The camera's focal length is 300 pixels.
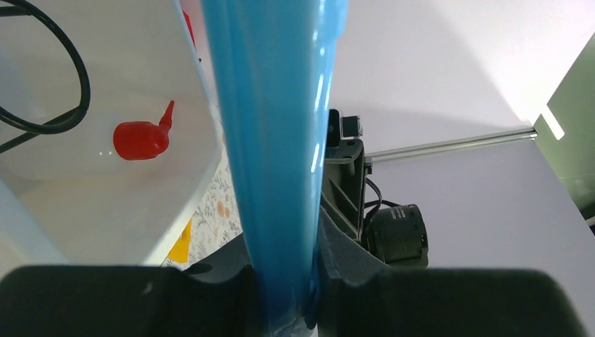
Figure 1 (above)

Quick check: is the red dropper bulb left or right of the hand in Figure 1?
left

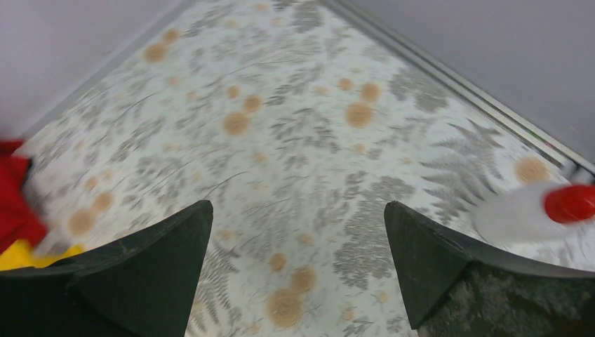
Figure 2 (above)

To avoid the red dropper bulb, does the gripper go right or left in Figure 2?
left

